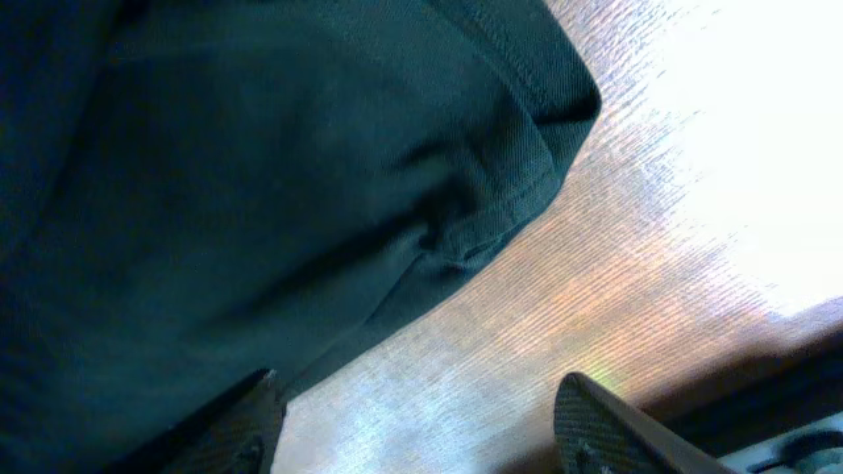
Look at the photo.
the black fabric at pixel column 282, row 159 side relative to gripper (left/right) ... Left.
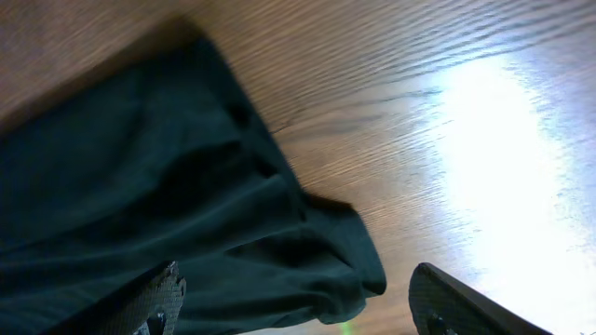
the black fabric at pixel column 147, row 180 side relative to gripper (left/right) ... Left.
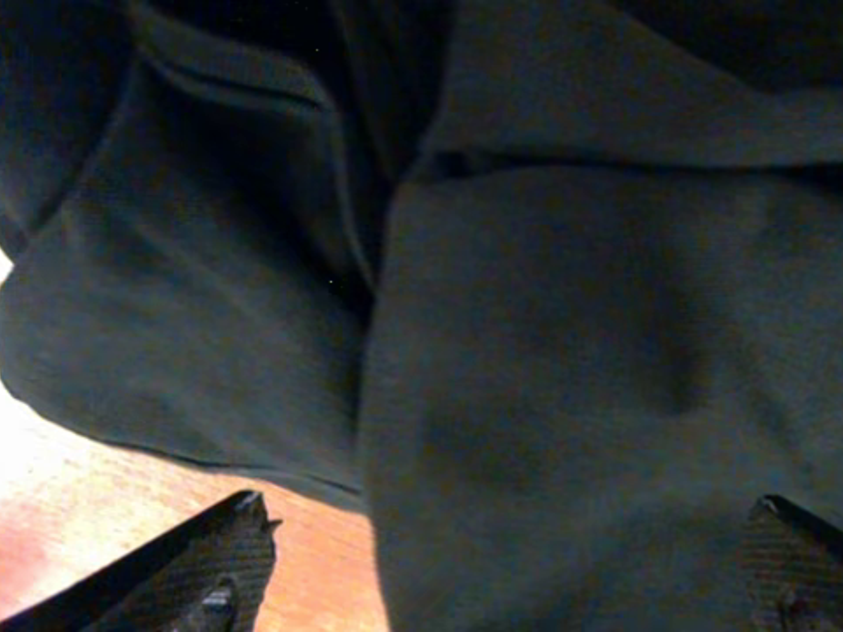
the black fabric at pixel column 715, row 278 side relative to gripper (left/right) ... Right.
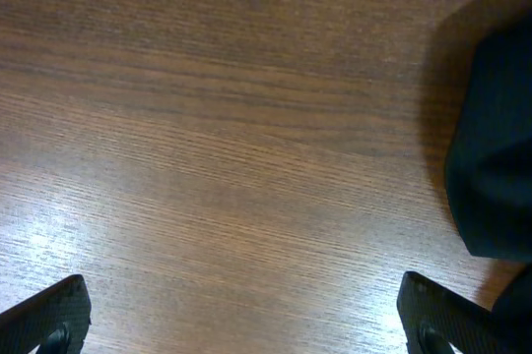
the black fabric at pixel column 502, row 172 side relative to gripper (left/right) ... Right.
